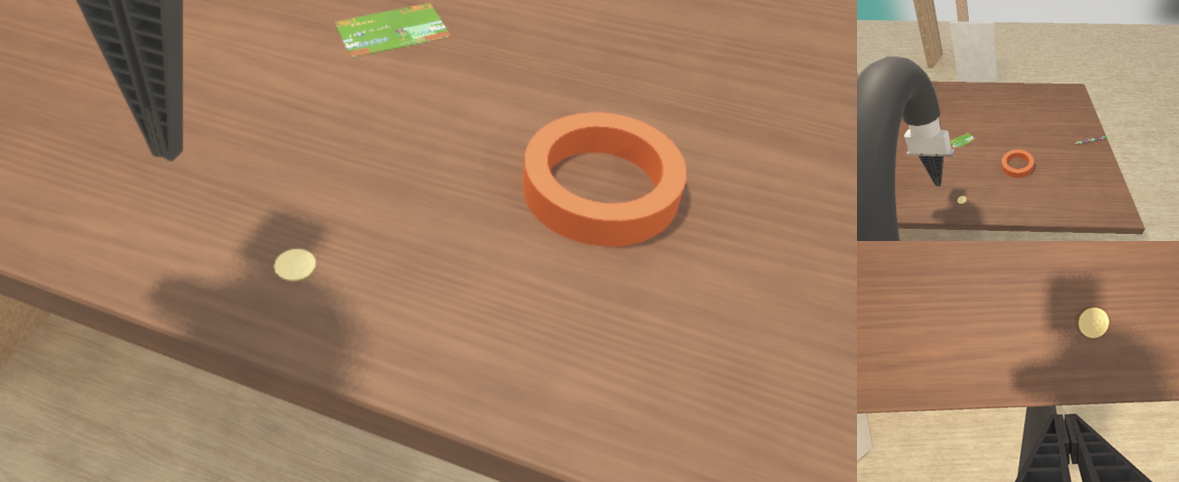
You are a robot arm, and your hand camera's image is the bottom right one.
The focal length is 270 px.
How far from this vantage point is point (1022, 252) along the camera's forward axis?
0.736ft

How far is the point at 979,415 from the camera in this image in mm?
1008

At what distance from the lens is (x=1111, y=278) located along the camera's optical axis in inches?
8.75

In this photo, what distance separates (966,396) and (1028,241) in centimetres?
14.5

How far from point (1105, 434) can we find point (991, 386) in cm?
84.9

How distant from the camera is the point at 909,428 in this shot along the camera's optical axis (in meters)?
1.039

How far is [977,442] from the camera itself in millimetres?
1030

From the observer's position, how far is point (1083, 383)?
0.793ft

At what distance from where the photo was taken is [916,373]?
9.93 inches

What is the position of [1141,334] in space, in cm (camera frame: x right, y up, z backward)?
(10.7, 2.3, -22.9)

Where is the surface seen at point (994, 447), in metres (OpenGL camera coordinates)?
(-0.087, -0.321, -1.028)

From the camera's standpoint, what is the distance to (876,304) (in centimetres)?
24.3

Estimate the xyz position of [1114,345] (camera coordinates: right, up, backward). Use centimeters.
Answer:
(8.4, 1.4, -23.3)

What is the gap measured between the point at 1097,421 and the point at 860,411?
0.852 m

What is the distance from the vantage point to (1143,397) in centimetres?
24.0

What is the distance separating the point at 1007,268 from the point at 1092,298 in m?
0.075
